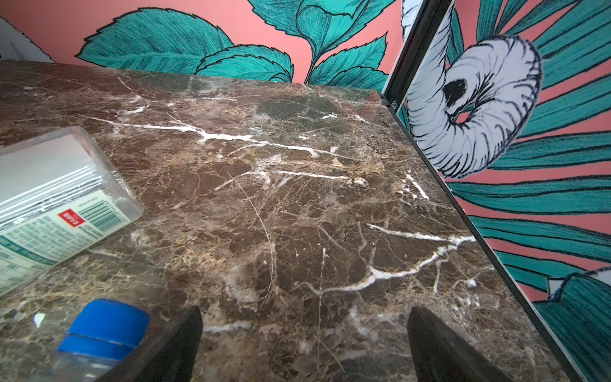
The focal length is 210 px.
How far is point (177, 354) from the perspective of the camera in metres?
0.080

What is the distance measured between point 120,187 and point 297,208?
13.6 cm

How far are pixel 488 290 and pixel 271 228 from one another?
200mm

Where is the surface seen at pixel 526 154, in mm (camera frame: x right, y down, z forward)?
(252, -45, 241)

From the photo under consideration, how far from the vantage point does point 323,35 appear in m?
0.362

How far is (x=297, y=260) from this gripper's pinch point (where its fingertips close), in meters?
0.086

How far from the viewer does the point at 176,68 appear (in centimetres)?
36.3

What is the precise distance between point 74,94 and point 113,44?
0.118 meters

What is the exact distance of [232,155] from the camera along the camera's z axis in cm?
24.3

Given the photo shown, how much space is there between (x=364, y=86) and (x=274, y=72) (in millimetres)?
185

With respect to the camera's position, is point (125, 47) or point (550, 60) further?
point (125, 47)

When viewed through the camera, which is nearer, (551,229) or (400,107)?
(551,229)

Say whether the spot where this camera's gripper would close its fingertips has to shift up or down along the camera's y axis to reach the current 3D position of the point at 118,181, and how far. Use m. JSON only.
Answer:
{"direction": "up", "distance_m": 0.060}

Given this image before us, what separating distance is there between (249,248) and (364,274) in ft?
0.324

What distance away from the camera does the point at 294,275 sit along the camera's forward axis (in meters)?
0.172

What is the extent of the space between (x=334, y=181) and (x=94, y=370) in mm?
215

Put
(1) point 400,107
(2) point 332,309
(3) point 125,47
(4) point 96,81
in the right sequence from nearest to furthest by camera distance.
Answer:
(2) point 332,309, (4) point 96,81, (3) point 125,47, (1) point 400,107

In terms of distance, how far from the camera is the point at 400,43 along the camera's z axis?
0.388 metres

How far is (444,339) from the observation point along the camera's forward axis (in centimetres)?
6.8

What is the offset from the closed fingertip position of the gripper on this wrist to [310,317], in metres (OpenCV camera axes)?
(0.006, 0.032, 0.062)

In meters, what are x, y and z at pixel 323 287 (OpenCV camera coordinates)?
(0.016, 0.067, 0.170)

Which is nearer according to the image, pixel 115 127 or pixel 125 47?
pixel 115 127

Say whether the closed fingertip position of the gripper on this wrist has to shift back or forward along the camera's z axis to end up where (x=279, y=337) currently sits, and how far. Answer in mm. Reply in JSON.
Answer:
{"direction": "forward", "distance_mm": 51}

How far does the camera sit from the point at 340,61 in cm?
39.6

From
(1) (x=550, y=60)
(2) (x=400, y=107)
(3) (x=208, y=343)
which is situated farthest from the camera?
(2) (x=400, y=107)

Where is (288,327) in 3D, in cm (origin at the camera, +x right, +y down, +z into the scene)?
(-1.0, 8.6, 15.0)

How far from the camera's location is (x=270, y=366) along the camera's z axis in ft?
0.445
